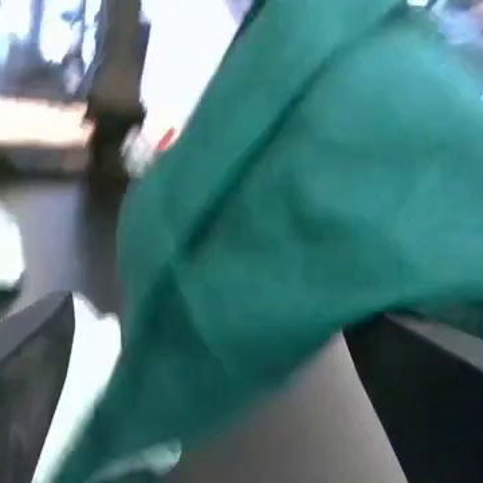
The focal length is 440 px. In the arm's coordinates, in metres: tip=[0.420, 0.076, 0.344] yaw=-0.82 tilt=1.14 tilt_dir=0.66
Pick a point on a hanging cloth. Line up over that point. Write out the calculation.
Hanging cloth: at (328, 201)
Going straight down, the gripper lands at: (221, 316)
Gap right in the picture ≈ 0.018 m
Gap up in the picture ≈ 0.013 m
Picture right, in the arm's axes = (cos(yaw), sin(yaw)) = (cos(-0.82), sin(-0.82)) = (0.682, -0.731)
Picture up, in the arm's axes = (-sin(yaw), cos(yaw)) = (0.731, 0.682)
Move = gap right · picture right + gap up · picture up = 0.018 · (0.682, -0.731) + 0.013 · (0.731, 0.682) = (0.022, -0.004) m
New position = tip + move = (0.420, 0.076) + (0.022, -0.004) = (0.442, 0.072) m
Length of the move = √(0.022² + (-0.004)²) = 0.022 m
Lined up before the move (within 0.02 m)? 0.022 ≥ 0.02, so no
